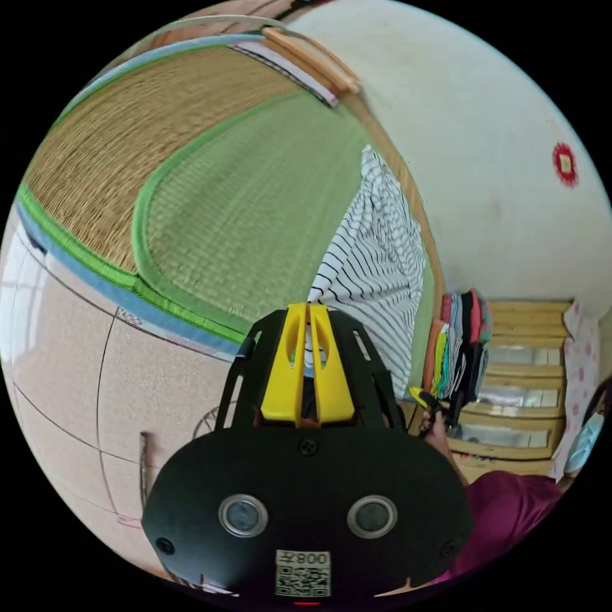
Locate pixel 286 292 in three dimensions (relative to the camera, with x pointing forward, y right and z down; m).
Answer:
(0.266, -0.034, -0.030)

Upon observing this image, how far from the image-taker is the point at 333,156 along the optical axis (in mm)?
351

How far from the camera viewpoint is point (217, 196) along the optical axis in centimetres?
18.5

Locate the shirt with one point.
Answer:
(376, 268)

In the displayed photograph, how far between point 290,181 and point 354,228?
188 mm

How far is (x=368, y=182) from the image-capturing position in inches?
17.49

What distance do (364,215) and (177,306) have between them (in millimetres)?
458

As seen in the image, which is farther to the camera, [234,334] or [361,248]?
[361,248]

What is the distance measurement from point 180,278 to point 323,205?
29.7cm

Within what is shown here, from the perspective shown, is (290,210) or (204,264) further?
(290,210)

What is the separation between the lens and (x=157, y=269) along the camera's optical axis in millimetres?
144

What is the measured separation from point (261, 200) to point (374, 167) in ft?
1.61

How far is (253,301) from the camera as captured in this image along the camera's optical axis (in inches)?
8.98

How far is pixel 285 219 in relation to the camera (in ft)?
0.87

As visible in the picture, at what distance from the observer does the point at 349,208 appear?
0.39m

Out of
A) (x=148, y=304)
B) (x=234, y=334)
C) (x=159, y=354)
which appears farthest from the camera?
(x=159, y=354)

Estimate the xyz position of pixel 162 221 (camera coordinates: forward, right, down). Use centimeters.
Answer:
(14.1, -16.2, -10.0)

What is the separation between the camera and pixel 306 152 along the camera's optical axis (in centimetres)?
29.3
